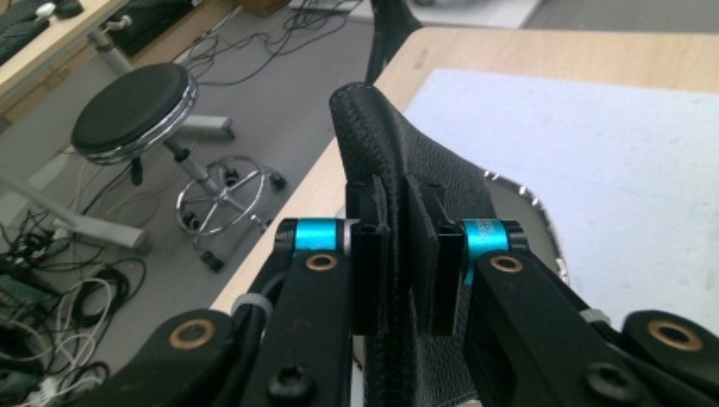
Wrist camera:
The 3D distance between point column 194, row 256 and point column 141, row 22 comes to 1.63 metres.
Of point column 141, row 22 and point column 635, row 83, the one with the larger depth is point column 141, row 22.
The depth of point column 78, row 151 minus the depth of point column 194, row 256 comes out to -0.41 metres.
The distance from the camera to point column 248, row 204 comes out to 1.28 metres.
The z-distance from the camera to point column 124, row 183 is 1.61 metres.
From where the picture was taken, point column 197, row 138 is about 1.64 metres away.
